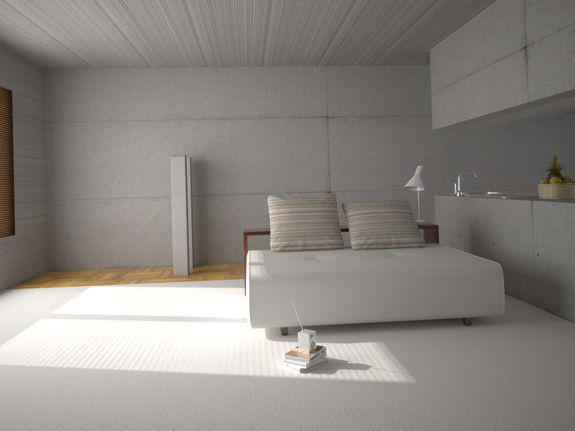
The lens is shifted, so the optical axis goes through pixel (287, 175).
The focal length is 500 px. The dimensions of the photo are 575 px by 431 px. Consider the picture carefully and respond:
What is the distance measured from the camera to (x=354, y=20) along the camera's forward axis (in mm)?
5842

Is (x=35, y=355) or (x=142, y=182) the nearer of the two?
(x=35, y=355)

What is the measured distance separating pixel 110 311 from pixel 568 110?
5.35 m

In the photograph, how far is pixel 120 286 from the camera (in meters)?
6.31

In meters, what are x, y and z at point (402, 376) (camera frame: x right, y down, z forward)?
(0.73, 1.28, 3.15)

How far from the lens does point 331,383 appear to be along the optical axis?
3.08 meters

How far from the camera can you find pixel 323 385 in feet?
10.0

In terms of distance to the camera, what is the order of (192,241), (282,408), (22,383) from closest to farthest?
1. (282,408)
2. (22,383)
3. (192,241)

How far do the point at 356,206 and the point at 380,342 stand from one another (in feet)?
6.57

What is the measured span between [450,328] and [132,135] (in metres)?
5.64

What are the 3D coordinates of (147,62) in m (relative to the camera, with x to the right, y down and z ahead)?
(-2.12, -1.72, 7.53)

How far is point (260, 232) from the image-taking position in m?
5.58

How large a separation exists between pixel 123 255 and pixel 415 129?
5.11 metres

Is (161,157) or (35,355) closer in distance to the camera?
(35,355)

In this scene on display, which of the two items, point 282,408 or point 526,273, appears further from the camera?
point 526,273

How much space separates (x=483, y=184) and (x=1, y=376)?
23.8 feet

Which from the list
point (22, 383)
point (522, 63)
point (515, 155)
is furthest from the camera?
point (515, 155)

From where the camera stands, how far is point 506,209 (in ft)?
17.3

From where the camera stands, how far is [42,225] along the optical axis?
7.51m

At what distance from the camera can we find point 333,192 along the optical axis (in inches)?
318

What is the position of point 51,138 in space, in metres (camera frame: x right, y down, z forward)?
(-3.68, -0.58, 7.74)

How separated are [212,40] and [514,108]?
3740 millimetres

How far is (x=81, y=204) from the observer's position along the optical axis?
7758mm
